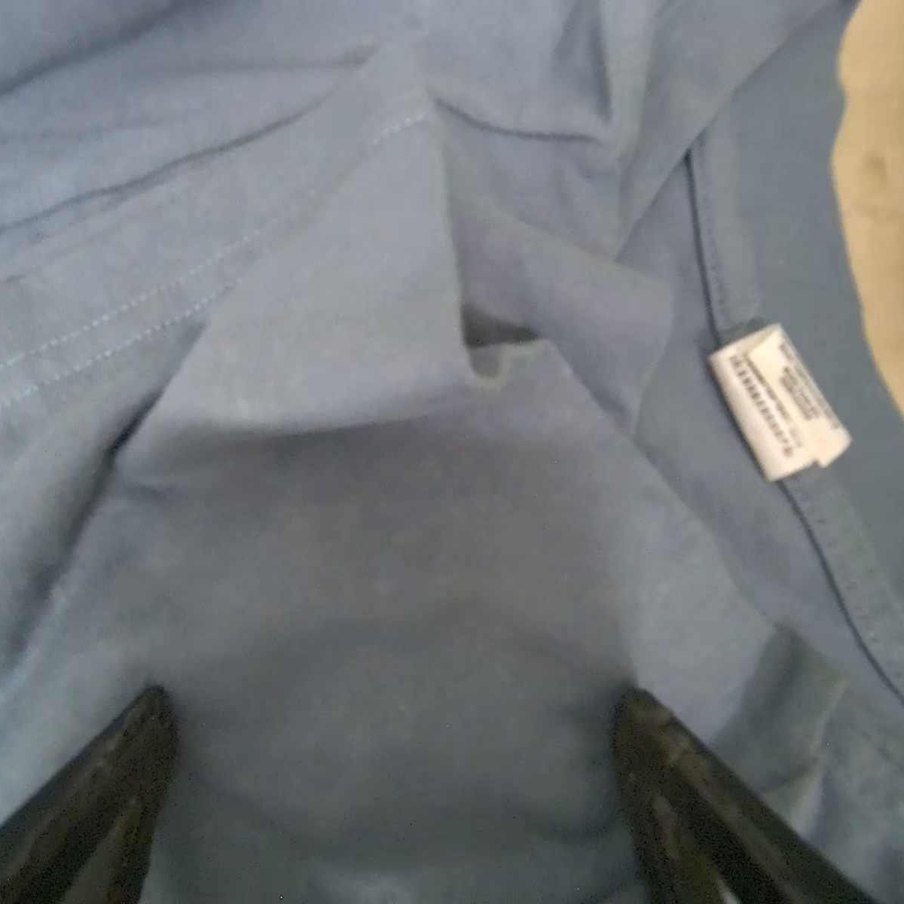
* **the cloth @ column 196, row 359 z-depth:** 4 in
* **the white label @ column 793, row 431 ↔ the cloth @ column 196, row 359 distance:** 5 in
